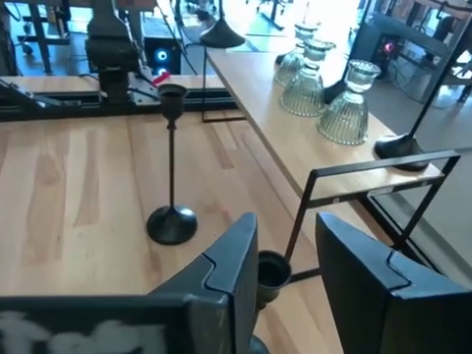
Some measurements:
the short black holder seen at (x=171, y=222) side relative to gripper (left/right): left
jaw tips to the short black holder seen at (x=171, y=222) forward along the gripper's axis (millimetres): 287
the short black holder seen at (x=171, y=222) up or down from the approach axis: down
